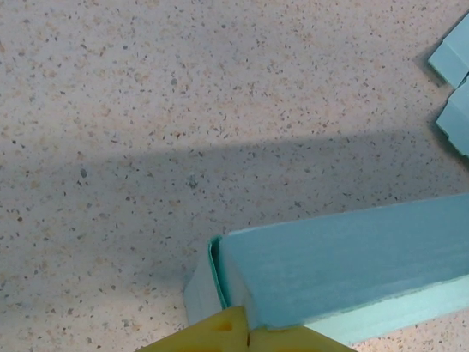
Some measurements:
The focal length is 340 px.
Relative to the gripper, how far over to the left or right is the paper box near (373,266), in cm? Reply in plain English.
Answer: The left/right displacement of the paper box near (373,266) relative to the tool tip is 3.9cm to the right.
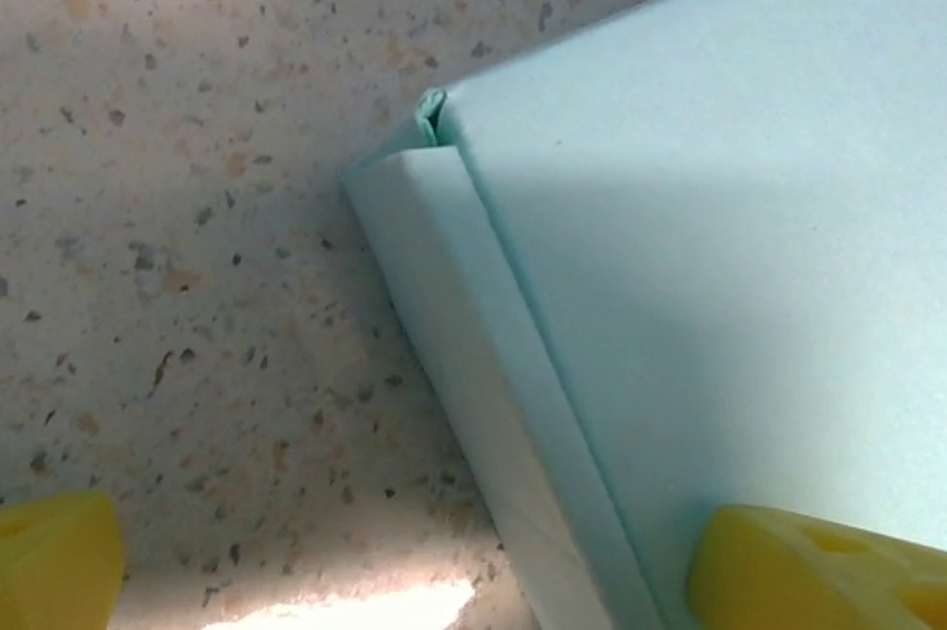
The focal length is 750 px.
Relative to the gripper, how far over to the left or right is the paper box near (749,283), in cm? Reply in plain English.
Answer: The left/right displacement of the paper box near (749,283) relative to the tool tip is 4.2cm to the right.
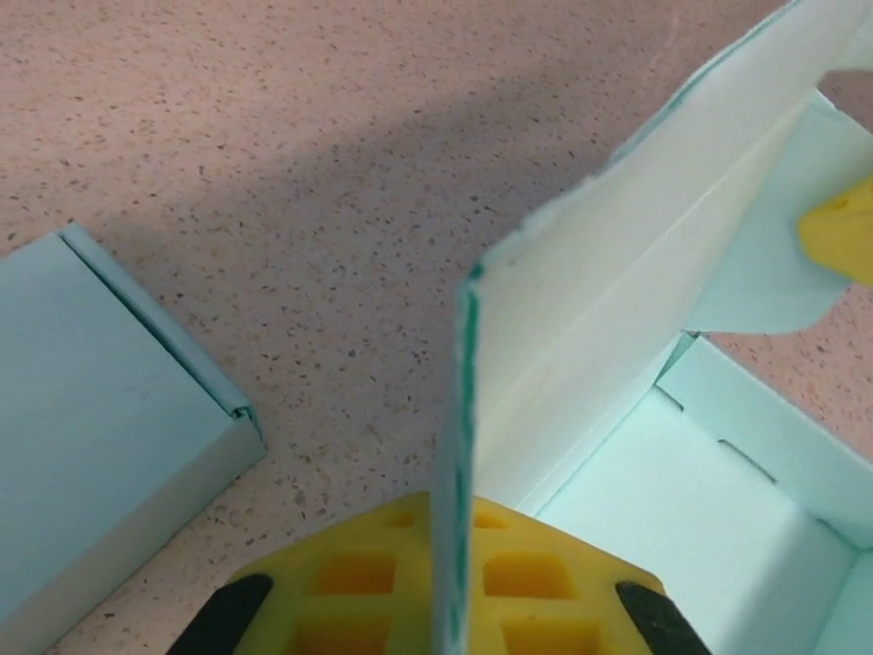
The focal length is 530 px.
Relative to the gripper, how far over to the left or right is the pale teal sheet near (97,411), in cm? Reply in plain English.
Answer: The left/right displacement of the pale teal sheet near (97,411) relative to the tool tip is 10.7cm to the left.
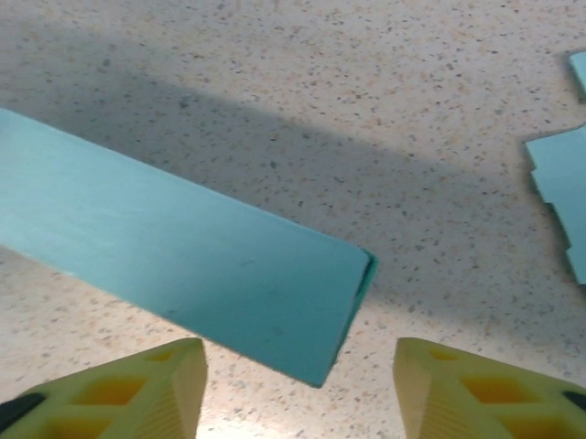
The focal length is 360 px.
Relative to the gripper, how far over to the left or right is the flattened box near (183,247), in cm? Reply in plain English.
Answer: The left/right displacement of the flattened box near (183,247) relative to the tool tip is 3.4cm to the left.
